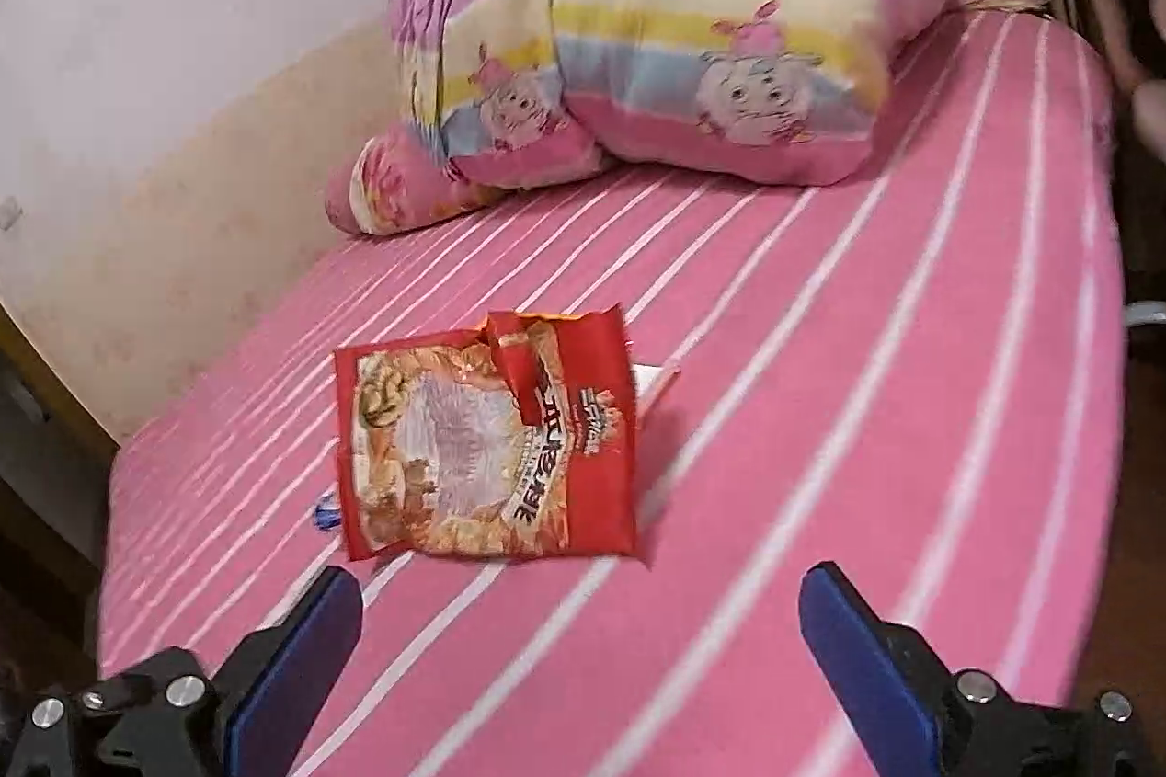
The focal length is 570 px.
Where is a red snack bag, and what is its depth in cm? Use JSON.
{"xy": [494, 439], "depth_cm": 31.2}
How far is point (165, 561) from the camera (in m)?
0.49
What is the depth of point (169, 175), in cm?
120.2
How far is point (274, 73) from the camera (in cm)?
132.2
